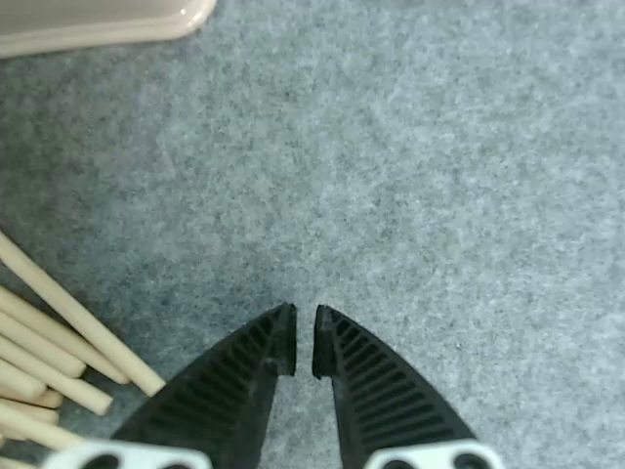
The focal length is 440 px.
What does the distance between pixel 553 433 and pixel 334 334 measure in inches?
3.21

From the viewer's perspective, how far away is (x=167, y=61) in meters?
0.141

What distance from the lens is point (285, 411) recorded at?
13.5cm

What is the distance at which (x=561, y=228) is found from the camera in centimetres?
14.0

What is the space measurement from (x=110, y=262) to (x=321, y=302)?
66 millimetres

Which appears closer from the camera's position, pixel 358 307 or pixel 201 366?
pixel 201 366

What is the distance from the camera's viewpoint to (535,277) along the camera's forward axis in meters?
0.139

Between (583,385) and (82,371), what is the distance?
0.501 feet

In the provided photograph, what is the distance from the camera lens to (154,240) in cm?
13.6

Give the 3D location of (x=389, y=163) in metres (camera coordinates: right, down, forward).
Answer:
(0.021, -0.023, 0.140)

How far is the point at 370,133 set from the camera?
0.140 meters

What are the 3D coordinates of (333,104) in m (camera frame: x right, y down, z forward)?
(0.003, -0.042, 0.141)

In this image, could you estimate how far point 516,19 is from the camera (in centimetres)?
14.4

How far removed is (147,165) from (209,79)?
0.110 ft

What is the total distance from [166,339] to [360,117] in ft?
0.301

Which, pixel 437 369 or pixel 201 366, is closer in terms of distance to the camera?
pixel 201 366

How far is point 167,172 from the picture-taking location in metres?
0.138

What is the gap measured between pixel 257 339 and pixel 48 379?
0.233 feet

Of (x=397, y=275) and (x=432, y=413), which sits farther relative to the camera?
(x=397, y=275)

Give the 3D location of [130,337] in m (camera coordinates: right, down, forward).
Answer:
(-0.059, 0.031, 0.135)

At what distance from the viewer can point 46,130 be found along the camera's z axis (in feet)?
0.454
